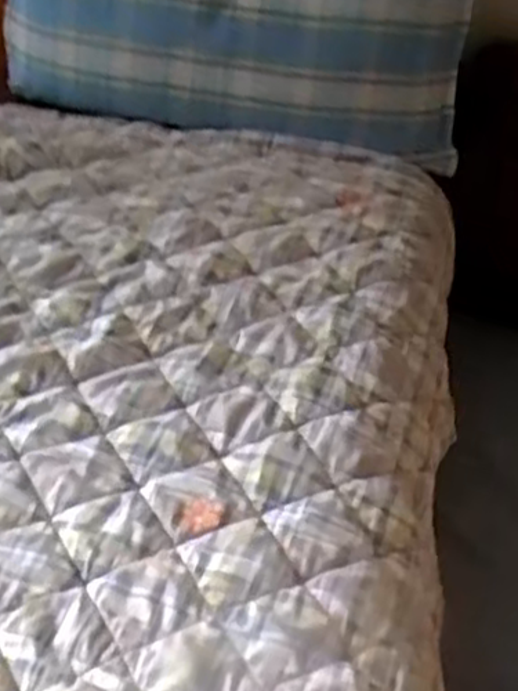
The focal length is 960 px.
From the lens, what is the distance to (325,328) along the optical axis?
3.393ft

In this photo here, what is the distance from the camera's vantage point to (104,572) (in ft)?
2.784

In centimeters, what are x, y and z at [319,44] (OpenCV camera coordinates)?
(7.7, -38.1, 120.6)

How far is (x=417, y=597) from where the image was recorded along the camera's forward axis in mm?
891

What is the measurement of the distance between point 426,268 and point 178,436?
39.6cm

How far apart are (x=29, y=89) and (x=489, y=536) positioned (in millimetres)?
881

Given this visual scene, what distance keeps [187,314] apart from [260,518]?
276mm

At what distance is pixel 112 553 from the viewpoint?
33.70 inches

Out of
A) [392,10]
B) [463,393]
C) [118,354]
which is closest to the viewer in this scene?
[118,354]

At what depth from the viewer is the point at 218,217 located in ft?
3.872

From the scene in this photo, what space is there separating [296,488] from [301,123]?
53.4cm

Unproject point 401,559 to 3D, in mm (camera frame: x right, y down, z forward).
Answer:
(134, 200, 895)

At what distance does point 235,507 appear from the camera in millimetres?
892

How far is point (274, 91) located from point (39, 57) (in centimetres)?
32.2

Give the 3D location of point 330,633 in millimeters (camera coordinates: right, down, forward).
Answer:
(61, 243, 809)

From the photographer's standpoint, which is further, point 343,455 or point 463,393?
point 463,393

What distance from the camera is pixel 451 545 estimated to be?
1300 millimetres

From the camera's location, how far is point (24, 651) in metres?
0.786

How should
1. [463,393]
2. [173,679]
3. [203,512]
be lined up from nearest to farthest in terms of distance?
[173,679], [203,512], [463,393]

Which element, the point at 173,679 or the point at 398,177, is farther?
the point at 398,177

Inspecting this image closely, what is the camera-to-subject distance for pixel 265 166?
4.042ft

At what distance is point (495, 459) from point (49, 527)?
27.33 inches

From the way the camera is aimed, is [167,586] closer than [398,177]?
Yes
